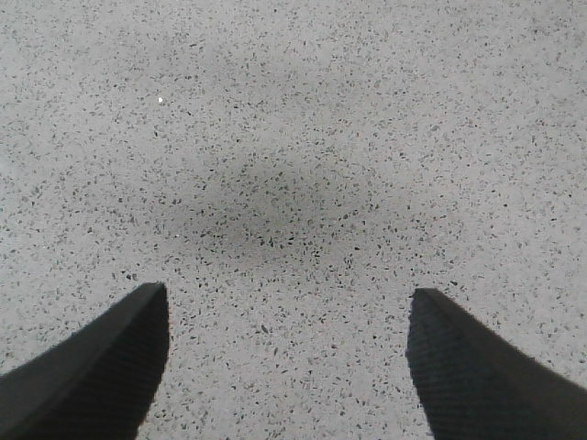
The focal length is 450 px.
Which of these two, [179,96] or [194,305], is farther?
[179,96]

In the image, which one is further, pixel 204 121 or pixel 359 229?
pixel 204 121

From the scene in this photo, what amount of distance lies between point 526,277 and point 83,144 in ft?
0.930

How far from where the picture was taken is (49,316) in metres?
0.260

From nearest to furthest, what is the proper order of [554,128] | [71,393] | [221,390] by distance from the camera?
[71,393] < [221,390] < [554,128]

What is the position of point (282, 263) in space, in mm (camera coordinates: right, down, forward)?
(-5, 32, 269)

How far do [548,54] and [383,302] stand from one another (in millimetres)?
207

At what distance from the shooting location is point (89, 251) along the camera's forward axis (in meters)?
0.271

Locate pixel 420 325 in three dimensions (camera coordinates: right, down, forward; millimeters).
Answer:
(31, 28, 110)

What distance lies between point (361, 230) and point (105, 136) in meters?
0.174

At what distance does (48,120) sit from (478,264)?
0.933 feet

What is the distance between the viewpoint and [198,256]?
270 mm

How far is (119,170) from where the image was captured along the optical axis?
0.286 metres

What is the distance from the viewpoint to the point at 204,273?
267 mm

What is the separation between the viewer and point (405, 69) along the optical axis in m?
0.307

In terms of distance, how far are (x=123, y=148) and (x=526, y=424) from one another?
274 millimetres

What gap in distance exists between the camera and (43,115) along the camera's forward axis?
29.7 centimetres

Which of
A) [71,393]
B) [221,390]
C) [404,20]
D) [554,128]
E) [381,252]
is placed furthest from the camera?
[404,20]

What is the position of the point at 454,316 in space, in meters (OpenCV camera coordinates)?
(0.035, 0.023, 0.097)

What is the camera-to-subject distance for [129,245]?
27.3cm

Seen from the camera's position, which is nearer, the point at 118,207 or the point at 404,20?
the point at 118,207

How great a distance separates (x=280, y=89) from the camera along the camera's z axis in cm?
30.3

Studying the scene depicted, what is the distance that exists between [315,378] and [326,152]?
13.6 cm
